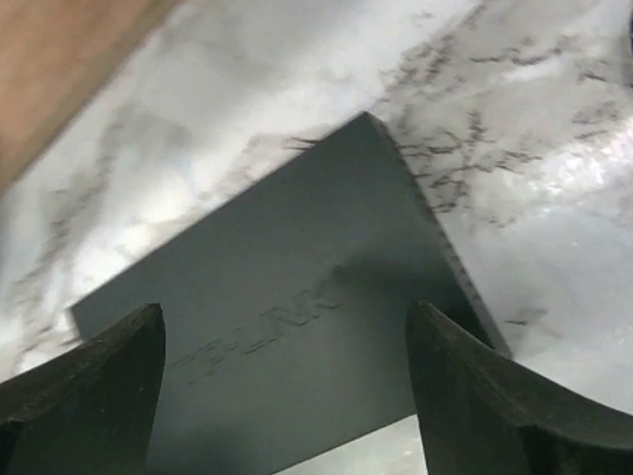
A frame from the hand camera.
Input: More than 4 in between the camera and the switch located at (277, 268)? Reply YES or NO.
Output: YES
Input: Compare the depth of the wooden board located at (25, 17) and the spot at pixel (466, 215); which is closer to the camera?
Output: the spot at pixel (466, 215)
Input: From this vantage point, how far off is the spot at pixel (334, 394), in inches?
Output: 8.0 in
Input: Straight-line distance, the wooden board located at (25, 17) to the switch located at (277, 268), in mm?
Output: 188 mm
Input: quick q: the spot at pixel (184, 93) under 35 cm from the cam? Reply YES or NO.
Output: YES
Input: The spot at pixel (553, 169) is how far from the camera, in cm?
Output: 20.1 cm
